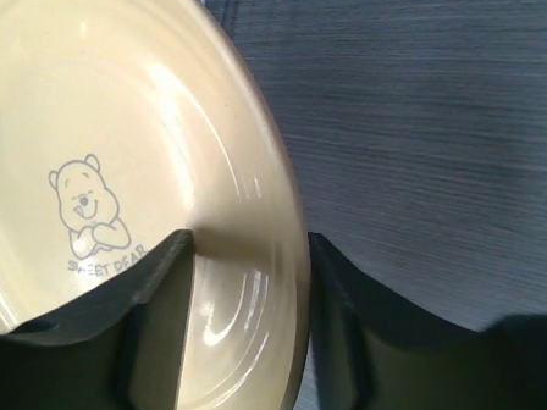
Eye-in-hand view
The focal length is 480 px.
* **the point at (287, 140) depth value (cm):** 31.9
* **the point at (423, 342) z distance from camera (cm):** 4.3
* **camera depth of the point at (531, 178) (cm):** 23.1
* **viewer distance to the point at (248, 302) (cm):** 14.2
* **the point at (120, 45)/the point at (49, 222) farther from lens:** point at (49, 222)
* **the point at (352, 208) depth value (cm):** 28.7
